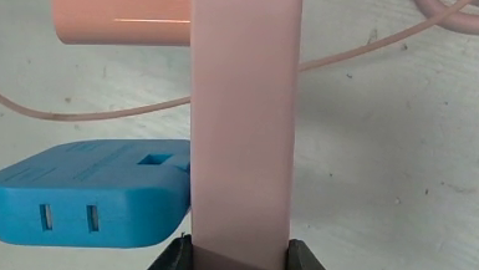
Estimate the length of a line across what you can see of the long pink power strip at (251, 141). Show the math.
Actual size ≈ 2.6 cm
Edge pixels: (192, 141), (292, 141)
Size in the image = 292 - 192 = 100 px
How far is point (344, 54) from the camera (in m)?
0.230
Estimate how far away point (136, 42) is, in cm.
14.0
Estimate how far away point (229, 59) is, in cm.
12.0
